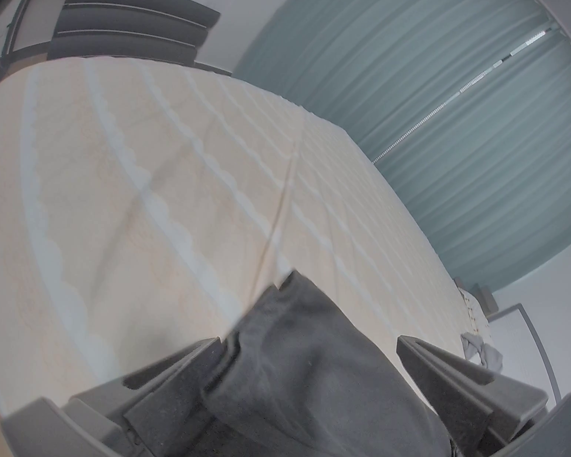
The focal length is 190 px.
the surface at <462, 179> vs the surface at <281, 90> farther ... The surface at <281, 90>
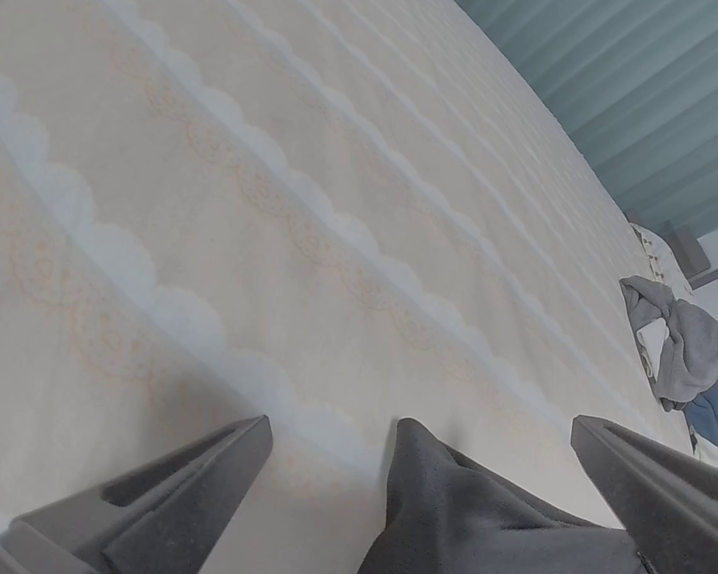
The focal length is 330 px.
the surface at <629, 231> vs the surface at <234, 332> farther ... The surface at <629, 231>
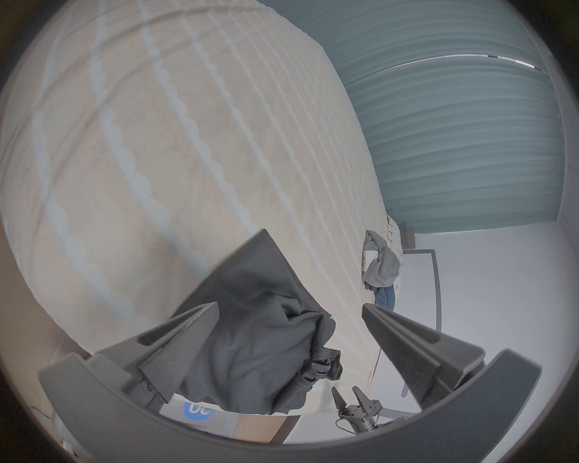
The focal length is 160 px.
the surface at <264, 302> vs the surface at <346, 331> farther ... The surface at <346, 331>
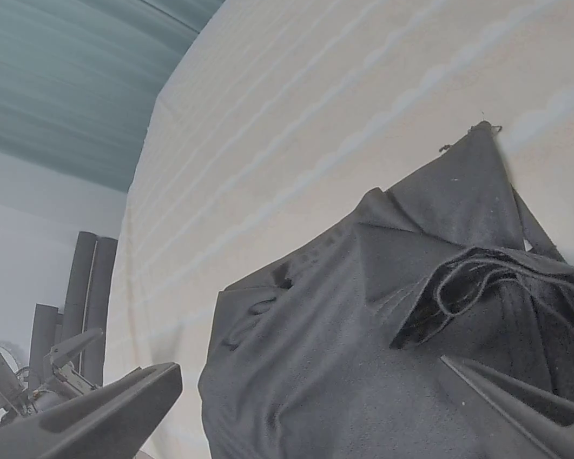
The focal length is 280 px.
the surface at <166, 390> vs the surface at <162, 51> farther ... The surface at <162, 51>
